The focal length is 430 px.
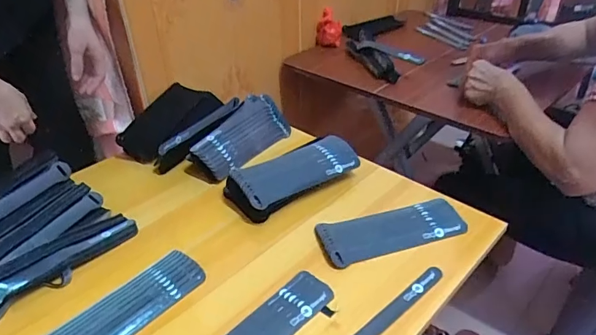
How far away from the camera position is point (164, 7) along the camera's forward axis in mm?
784

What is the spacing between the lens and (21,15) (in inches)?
30.12

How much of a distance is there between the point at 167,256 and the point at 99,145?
507mm

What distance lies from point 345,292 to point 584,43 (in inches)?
32.24

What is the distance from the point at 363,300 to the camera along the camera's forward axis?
512 mm

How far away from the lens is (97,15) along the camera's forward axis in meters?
0.75

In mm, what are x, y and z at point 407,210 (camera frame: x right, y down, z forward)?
(157, 61, 624)

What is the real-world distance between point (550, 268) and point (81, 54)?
3.913 ft

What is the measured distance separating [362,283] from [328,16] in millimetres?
776

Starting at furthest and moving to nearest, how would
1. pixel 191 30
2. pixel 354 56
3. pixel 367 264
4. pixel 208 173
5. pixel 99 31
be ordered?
1. pixel 354 56
2. pixel 191 30
3. pixel 99 31
4. pixel 208 173
5. pixel 367 264

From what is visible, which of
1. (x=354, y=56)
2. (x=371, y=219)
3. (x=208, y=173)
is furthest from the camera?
(x=354, y=56)

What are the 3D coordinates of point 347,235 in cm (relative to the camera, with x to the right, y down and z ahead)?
(6.7, 9.3, 58.6)

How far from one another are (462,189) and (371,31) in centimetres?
49.7

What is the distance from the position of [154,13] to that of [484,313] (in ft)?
3.63

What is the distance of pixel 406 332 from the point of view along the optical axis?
0.47 meters

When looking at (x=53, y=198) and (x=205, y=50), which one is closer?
(x=53, y=198)

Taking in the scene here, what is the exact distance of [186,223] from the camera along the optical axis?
2.104 feet

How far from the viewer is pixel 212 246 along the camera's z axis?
1.980ft

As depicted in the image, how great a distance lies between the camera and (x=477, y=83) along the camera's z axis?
0.80 metres

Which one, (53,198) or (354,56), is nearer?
(53,198)

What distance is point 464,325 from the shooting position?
100.4 centimetres

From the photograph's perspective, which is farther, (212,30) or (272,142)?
(212,30)

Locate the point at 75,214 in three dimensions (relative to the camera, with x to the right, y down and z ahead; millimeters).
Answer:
(-309, 65, 592)
